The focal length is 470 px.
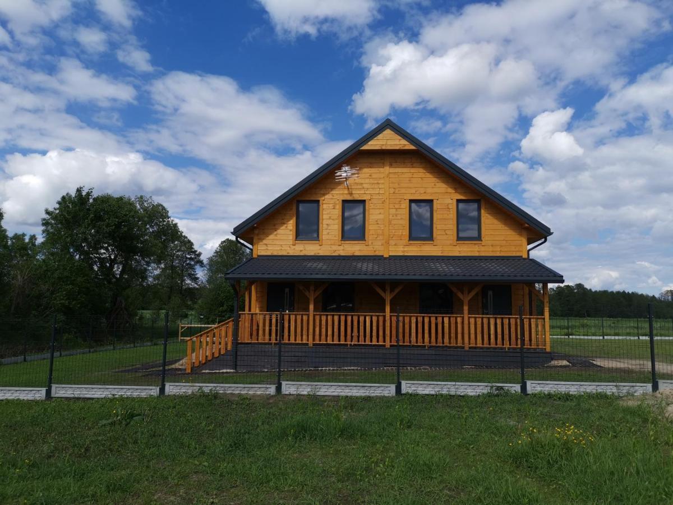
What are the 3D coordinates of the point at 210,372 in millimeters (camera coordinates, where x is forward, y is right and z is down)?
(12594, -3390, 3224)

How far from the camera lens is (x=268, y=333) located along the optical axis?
1452 centimetres

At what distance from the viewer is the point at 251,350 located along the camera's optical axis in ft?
46.7

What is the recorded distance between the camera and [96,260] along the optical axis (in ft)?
125

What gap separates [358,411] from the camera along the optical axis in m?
7.99

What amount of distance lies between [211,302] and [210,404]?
34401mm

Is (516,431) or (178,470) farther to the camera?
(516,431)

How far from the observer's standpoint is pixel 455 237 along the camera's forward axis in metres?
16.0

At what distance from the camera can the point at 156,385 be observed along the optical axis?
9.67m

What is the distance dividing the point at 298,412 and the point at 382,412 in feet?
4.56

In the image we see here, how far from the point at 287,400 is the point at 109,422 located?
298 cm

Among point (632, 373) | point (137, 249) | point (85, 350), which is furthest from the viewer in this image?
point (137, 249)

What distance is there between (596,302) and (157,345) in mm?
12516

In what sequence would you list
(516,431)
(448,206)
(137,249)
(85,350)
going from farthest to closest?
(137,249) → (448,206) → (85,350) → (516,431)

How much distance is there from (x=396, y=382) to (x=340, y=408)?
1.98 metres

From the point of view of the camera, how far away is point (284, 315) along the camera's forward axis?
15.1 metres

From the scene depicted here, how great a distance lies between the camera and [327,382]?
9.55 m

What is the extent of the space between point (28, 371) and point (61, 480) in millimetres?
9669

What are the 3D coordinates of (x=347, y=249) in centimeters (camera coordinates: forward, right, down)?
(1627, 40, -9)

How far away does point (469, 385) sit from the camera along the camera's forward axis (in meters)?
9.09

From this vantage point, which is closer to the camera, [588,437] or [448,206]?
[588,437]

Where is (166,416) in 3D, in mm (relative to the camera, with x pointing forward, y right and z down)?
(7602, -2767, 2657)
